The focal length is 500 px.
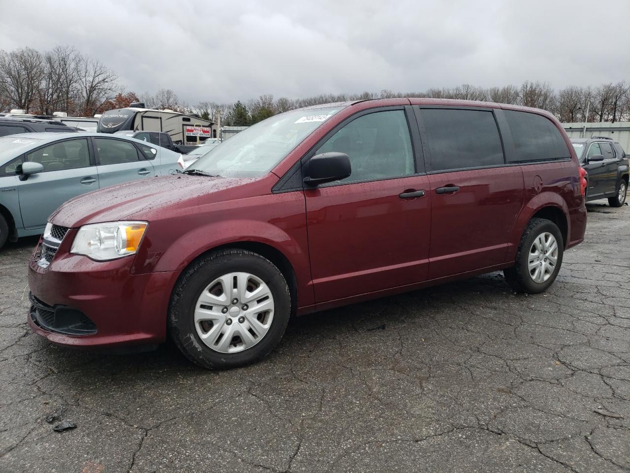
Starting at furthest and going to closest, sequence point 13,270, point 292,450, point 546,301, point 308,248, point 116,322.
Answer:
1. point 13,270
2. point 546,301
3. point 308,248
4. point 116,322
5. point 292,450

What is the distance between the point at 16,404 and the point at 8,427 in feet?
0.74

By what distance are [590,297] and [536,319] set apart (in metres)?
0.98

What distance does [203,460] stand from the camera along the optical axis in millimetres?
2186

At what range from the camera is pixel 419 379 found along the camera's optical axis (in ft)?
9.67

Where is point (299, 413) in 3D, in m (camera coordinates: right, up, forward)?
(-0.08, -0.91, 2.57)

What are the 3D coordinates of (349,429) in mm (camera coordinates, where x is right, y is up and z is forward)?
(167, -944, 2430)

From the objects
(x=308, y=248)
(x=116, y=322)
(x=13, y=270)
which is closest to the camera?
(x=116, y=322)

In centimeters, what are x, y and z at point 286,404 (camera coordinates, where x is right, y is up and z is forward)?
(-15, -90, 265)

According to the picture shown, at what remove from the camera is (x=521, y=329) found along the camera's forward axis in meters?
3.79

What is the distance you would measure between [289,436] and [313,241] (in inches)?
49.8

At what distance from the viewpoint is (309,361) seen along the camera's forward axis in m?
3.20

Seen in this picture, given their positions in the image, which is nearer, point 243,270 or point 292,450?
point 292,450

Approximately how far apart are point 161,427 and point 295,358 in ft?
3.35

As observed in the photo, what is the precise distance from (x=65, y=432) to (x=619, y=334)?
12.2 feet

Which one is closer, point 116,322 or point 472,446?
point 472,446

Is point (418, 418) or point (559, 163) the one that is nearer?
point (418, 418)

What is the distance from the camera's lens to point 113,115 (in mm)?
20031

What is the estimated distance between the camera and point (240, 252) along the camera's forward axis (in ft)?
9.81

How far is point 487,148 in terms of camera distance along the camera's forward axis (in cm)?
416

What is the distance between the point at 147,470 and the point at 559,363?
8.31 ft

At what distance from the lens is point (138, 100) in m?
63.0

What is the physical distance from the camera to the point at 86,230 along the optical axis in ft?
9.14
